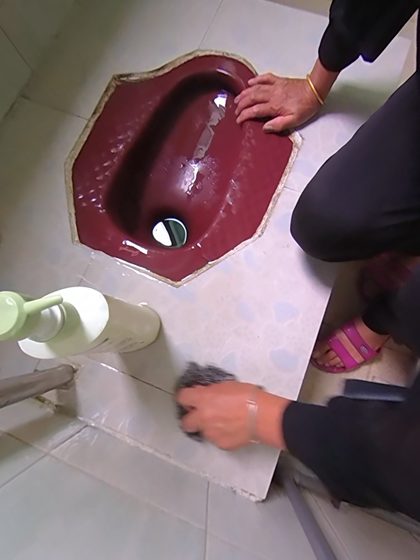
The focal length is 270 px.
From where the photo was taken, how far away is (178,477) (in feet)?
1.237

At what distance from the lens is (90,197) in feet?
1.642

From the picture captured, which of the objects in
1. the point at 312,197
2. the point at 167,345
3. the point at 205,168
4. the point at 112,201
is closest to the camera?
the point at 312,197

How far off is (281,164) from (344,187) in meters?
0.176

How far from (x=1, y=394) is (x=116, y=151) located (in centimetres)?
45.1

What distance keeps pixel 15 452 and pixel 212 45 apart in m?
0.766

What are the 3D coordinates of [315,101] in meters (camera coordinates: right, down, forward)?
(0.191, -0.323, 0.483)

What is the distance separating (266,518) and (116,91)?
79.5cm

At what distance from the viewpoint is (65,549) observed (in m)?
0.209

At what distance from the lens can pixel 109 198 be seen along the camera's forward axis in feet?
1.703

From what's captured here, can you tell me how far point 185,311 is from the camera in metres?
0.443

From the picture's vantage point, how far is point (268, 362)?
1.388 feet

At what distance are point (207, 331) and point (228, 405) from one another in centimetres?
12.2

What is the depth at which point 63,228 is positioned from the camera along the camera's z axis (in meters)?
0.486

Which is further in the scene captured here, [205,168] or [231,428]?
[205,168]

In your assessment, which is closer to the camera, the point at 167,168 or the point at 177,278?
the point at 177,278

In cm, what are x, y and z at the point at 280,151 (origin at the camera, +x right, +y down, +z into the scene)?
(13.3, -24.4, 50.6)

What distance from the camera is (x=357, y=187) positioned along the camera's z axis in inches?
13.78

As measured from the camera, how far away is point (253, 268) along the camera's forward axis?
45.8cm

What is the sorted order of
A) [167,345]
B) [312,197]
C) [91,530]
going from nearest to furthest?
[91,530] → [312,197] → [167,345]

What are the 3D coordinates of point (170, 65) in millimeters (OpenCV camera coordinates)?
(-82, -451, 560)

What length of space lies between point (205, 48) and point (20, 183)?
470 millimetres

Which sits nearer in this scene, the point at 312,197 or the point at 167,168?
the point at 312,197
